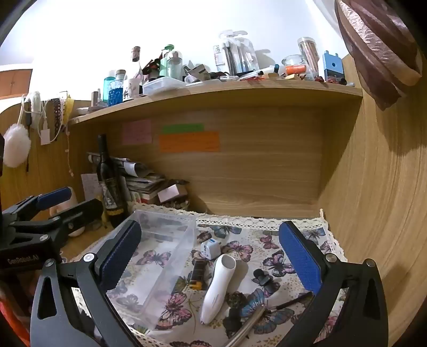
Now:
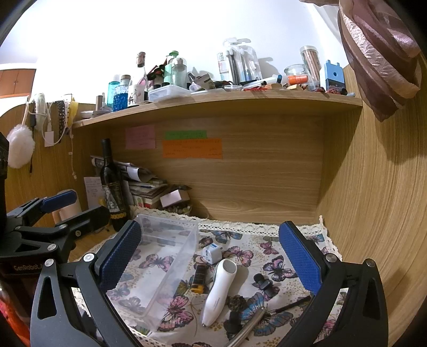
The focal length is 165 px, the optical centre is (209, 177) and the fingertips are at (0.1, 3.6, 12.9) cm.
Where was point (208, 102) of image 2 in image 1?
[203, 93]
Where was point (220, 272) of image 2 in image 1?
[219, 268]
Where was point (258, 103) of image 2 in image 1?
[255, 94]
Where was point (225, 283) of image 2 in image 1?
[224, 279]
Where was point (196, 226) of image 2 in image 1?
[193, 221]
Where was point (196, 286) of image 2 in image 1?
[195, 282]
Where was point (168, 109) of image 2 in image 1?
[163, 101]
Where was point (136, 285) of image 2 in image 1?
[134, 283]
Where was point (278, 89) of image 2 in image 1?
[275, 78]
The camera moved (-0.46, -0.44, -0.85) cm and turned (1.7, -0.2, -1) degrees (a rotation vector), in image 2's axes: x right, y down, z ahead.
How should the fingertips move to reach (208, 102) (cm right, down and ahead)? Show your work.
Same point in image 1: (203, 93)
Lens distortion: small
Corrected for the turn = (203, 93) rotated by (-1.7, 0.2, 1) degrees = (205, 99)
Disparity in x = 205 - 208 = -3 px, too small to triangulate
Depth by eye: about 26.5 cm
Right of the camera: about -0.2 cm
Down from the camera: about -13.0 cm
From the fingertips = (right, down, depth) - fingertips = (-0.2, -13.0, 26.5) - (0.1, 3.6, 12.9) = (-0.3, -16.6, 13.6) cm
Is that point where the fingertips would close? no
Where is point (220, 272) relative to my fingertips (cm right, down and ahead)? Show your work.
Same point in image 1: (219, 268)
Lens distortion: too large to triangulate
Depth by eye: about 26.5 cm
Right of the camera: about 2.0 cm
Down from the camera: about 17.4 cm
From the fingertips = (right, down, depth) - fingertips = (2.0, 17.4, 26.5) - (0.1, 3.6, 12.9) = (1.9, 13.8, 13.6) cm
Is that point where the fingertips would close? no
